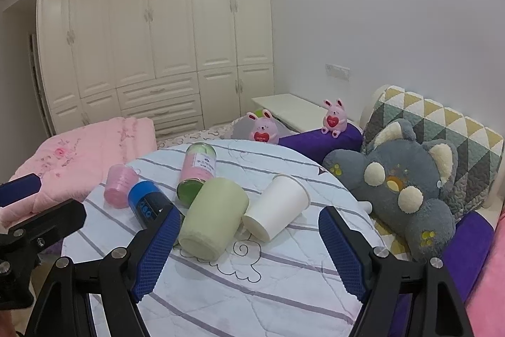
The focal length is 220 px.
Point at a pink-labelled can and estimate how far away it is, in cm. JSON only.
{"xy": [198, 169], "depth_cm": 36.7}
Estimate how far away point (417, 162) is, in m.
0.584
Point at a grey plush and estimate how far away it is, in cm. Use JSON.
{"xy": [407, 161], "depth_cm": 61.5}
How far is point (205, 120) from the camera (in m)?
2.158
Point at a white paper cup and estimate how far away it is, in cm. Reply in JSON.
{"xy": [284, 199], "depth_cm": 29.8}
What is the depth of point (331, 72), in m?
1.390
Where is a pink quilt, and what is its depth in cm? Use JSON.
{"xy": [73, 161], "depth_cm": 85.4}
